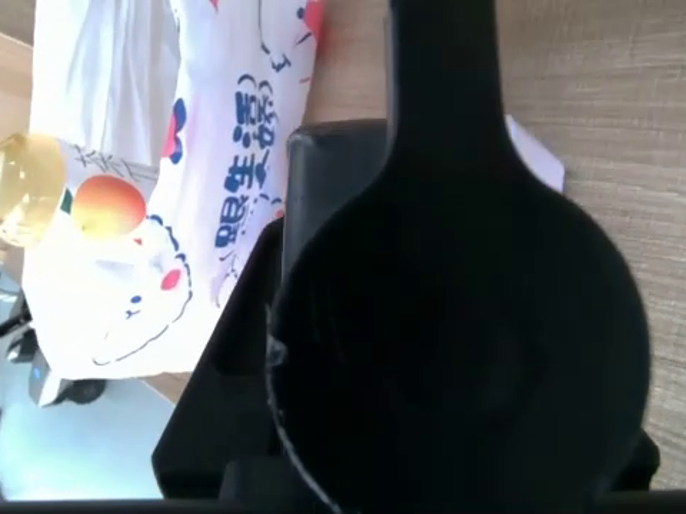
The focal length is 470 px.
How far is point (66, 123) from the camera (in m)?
0.36
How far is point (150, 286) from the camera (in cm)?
24.8
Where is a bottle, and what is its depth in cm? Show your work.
Position in the image: (32, 179)
Endpoints: (13, 245), (46, 136)
Apparent span = √((46 − 13)² + (245 − 136)²) = 114 px
Real span ≈ 6.7 cm
Depth = focal length × real span ÷ apparent span = 470 × 6.7 ÷ 114 = 27.6 cm
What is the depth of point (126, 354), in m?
0.27
